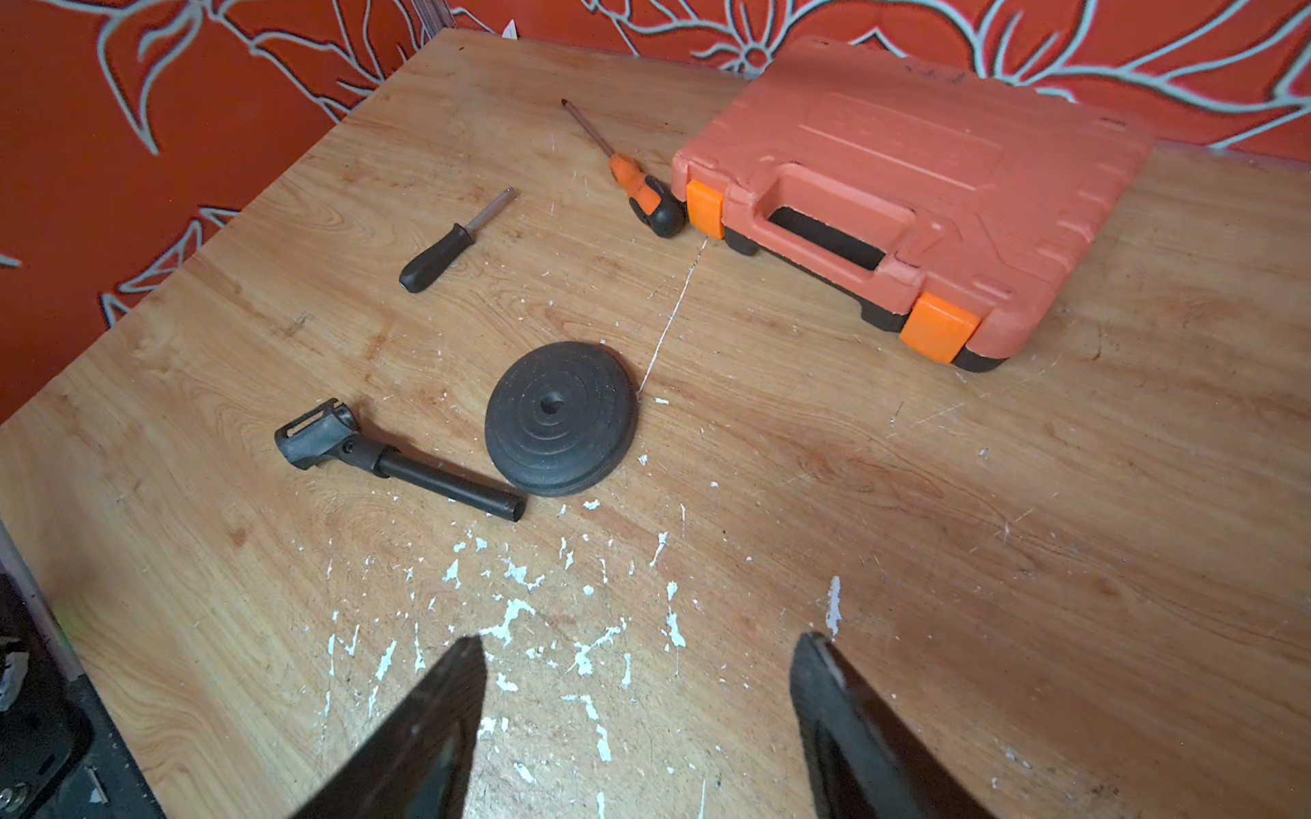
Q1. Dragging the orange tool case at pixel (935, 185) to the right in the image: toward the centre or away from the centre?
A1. away from the centre

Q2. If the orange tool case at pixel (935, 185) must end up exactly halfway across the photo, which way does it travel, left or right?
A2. left

